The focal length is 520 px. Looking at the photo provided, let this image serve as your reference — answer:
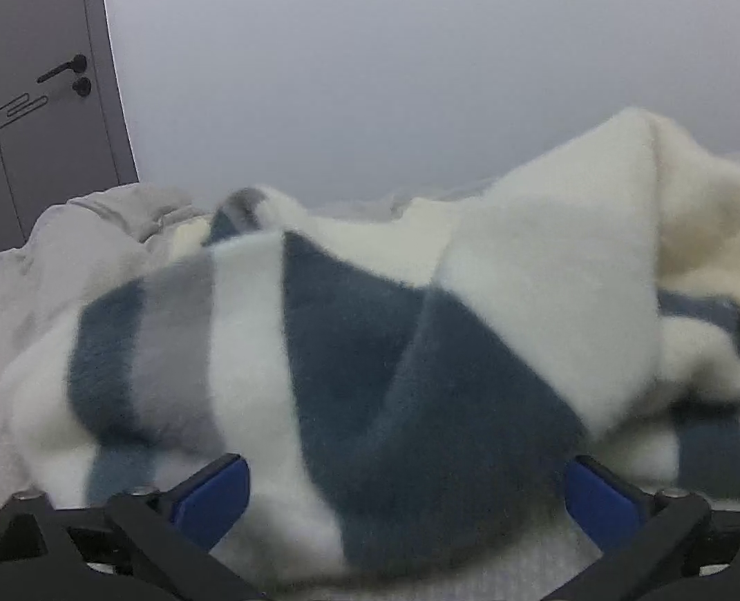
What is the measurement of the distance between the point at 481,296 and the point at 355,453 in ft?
0.222

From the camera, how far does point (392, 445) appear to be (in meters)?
0.157

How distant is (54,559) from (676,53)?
1.128 meters

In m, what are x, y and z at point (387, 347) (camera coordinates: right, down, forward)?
(0.006, 0.017, 0.190)

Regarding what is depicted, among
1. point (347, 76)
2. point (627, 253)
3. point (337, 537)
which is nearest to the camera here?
point (337, 537)

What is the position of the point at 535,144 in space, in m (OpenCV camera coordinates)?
(0.326, -0.320, 0.982)

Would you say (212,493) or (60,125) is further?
(60,125)

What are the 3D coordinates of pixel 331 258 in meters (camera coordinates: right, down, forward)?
(-0.018, -0.020, 0.239)

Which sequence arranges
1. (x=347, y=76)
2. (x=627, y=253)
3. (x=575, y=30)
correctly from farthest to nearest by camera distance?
(x=347, y=76), (x=575, y=30), (x=627, y=253)

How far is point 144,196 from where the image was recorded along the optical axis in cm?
65.4

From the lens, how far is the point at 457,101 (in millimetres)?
984

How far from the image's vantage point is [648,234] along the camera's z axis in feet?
0.622

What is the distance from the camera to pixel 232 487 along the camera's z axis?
13.0cm

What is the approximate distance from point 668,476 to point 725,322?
6.7 centimetres

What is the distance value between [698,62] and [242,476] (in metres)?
1.095

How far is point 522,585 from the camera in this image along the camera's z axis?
0.482 feet

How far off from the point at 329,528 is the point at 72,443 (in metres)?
0.120

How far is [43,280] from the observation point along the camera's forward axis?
0.415 metres

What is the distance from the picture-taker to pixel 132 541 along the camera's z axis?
0.075 meters

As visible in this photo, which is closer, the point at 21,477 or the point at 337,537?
the point at 337,537

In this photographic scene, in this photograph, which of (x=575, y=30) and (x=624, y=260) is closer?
(x=624, y=260)

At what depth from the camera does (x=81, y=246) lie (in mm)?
453
